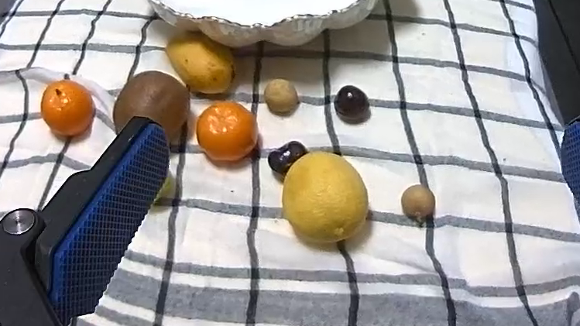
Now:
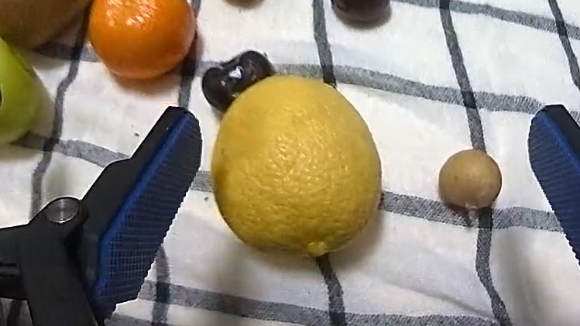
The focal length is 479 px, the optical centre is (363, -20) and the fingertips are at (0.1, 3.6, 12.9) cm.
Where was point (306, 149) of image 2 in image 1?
[331, 183]
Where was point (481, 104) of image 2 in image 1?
[425, 161]
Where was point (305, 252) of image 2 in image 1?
[332, 237]
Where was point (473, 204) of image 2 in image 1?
[419, 213]
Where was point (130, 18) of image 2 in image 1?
[224, 128]
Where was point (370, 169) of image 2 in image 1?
[362, 192]
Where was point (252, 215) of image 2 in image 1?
[307, 216]
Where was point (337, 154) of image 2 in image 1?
[346, 185]
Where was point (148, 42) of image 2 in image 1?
[235, 140]
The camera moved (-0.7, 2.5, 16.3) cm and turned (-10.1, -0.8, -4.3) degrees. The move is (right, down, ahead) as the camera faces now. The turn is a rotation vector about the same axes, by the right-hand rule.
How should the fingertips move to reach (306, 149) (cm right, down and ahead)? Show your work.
Same point in image 1: (331, 183)
Lens distortion: too large to triangulate
Estimated depth ~ 12.9 cm
Right of the camera ~ -1.6 cm
Down from the camera ~ 4.8 cm
From the fingertips = (right, down, depth) - fingertips = (-1.6, 4.8, 12.9) - (0.1, 3.6, 12.9) = (-1.7, 1.2, 0.0) cm
Between the fingers? maybe
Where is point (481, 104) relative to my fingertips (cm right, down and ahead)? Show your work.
Same point in image 1: (425, 161)
Lens distortion: small
With the camera's turn undone = (425, 161) rotated by (10.1, 0.8, 4.3) degrees = (419, 74)
Parallax in x = 419 - 481 = -62 px
Pixels from centre = 419 - 363 = 56 px
Depth = (focal length * move right - pixels from centre * move ahead) / parallax = (479 * (-0.7) - 56 * 16.3) / (-62) = (-335.3 - 912.8) / (-62) = -1248.1 / (-62) = 20.1 cm
Right of the camera ~ 5.2 cm
Down from the camera ~ 5.5 cm
From the fingertips = (right, down, depth) - fingertips = (5.2, 5.5, 20.1) - (0.1, 3.6, 12.9) = (5.1, 1.9, 7.2) cm
Between the fingers? no
